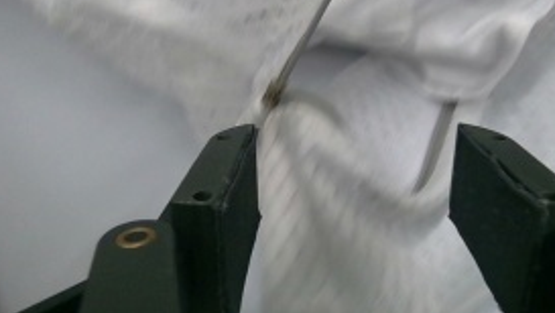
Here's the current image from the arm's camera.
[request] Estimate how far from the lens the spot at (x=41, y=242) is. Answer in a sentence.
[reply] The camera depth at the spot at (x=41, y=242) is 6.1 inches.
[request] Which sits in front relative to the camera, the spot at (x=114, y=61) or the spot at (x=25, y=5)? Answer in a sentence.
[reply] In the comparison between the spot at (x=114, y=61) and the spot at (x=25, y=5), the closer to the camera is the spot at (x=114, y=61).
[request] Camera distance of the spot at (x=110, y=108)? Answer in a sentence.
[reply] Seen from the camera, the spot at (x=110, y=108) lies at a depth of 7.2 inches.
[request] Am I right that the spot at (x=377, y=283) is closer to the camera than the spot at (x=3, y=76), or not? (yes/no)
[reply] Yes.
